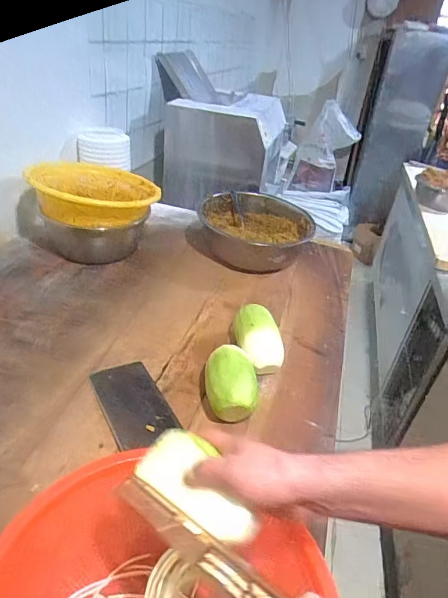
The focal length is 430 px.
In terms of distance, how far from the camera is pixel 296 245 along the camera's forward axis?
1.019 meters

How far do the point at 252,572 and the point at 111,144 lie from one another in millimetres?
1390

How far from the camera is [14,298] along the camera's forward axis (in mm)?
928

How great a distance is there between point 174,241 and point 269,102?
1017 millimetres

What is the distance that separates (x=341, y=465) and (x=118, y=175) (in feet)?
3.508

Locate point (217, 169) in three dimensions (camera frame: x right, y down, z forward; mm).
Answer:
(-32, -628, 2057)

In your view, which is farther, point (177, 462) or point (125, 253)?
point (125, 253)

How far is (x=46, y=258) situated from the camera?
1.107m

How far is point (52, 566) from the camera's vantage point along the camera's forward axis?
0.462 meters

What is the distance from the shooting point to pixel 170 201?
5.341ft

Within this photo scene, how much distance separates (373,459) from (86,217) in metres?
0.868

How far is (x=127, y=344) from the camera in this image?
81.9cm

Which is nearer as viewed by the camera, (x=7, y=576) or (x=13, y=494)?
(x=7, y=576)

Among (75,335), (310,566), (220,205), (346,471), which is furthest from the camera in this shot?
(220,205)

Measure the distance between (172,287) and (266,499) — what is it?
0.705 metres

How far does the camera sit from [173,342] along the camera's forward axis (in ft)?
2.800

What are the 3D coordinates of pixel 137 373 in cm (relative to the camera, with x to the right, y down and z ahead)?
(-15.4, 13.2, 75.7)

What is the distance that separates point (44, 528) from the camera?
0.451m

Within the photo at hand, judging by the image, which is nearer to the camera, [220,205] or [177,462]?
[177,462]

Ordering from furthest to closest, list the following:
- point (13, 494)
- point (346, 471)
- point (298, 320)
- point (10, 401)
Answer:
1. point (298, 320)
2. point (10, 401)
3. point (13, 494)
4. point (346, 471)

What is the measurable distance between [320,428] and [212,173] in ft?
5.429

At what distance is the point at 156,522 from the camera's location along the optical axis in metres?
0.379

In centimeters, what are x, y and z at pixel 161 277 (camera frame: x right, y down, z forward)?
(-15.7, -5.4, 106.3)
